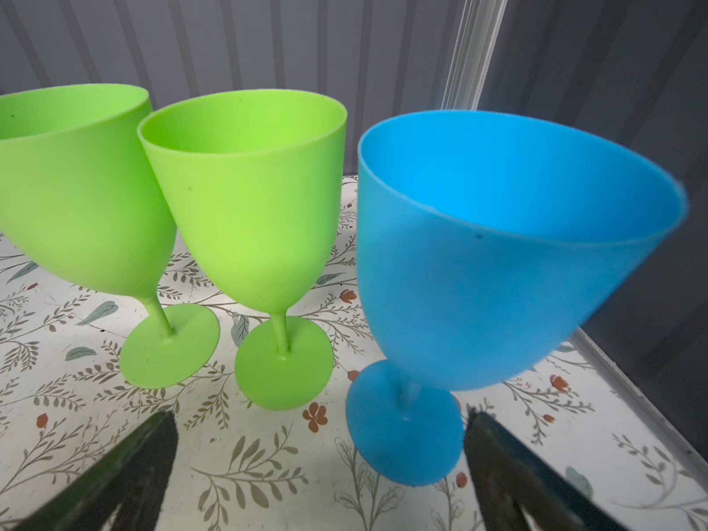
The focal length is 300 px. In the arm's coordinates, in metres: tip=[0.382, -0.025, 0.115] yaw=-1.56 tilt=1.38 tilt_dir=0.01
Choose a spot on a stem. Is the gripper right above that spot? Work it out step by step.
Stem: at (151, 303)
Spot straight below the gripper: (321, 527)
Gap right in the picture ≈ -0.120 m
Gap up in the picture ≈ 0.100 m
Picture right, in the arm's axes = (cos(yaw), sin(yaw)) = (cos(-1.56), sin(-1.56)) = (0.011, -1.000)
Picture up, in the arm's axes = (-sin(yaw), cos(yaw)) = (1.000, 0.011)
Move = gap right × picture right + gap up × picture up = -0.120 × (0.011, -1.000) + 0.100 × (1.000, 0.011) = (0.099, 0.121) m
New position = tip + move = (0.382, -0.025) + (0.099, 0.121) = (0.481, 0.096) m
Distance to move = √(0.099² + 0.121²) = 0.156 m
Lined up (within 0.02 m)? 0.156 ≥ 0.02, so no
